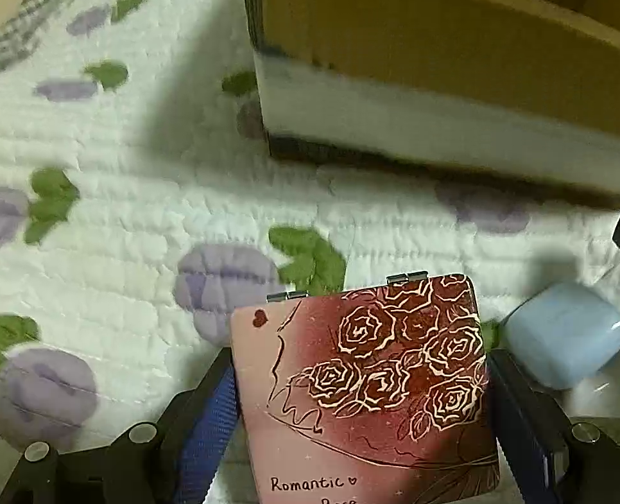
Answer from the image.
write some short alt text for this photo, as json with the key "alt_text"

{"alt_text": "a gripper holding a rose-patterned hinged square case above a floral quilted cloth"}

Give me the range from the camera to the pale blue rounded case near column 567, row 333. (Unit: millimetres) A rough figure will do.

roughly 132 mm

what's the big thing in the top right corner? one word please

box

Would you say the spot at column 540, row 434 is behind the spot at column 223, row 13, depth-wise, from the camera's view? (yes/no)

no

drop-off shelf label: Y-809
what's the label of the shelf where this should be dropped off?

Y-809

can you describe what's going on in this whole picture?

a gripper with dark fingers is holding a flat, hinged square item decorated with line-drawn roses in red and pink. it's over a white quilted cloth printed with purple shapes and green leaves. part of a box is at the top and a pale blue rounded object is off to the right.

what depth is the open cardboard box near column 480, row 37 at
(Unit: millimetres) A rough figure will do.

roughly 108 mm

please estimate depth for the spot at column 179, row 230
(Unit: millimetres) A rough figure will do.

roughly 168 mm

